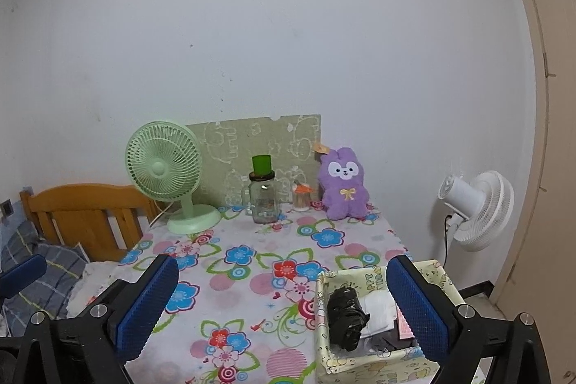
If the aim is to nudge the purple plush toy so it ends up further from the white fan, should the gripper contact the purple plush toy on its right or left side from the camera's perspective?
Right.
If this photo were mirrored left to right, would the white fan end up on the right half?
No.
